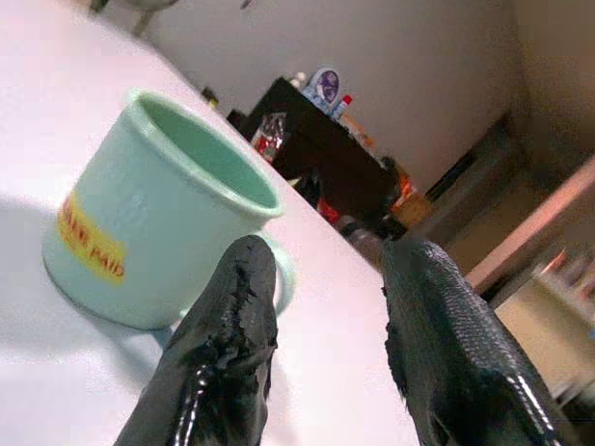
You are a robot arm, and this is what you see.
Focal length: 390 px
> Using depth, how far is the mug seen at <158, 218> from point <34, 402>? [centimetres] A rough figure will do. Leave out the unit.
7
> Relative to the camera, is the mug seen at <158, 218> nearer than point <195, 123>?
yes
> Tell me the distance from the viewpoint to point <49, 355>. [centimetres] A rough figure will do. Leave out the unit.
14
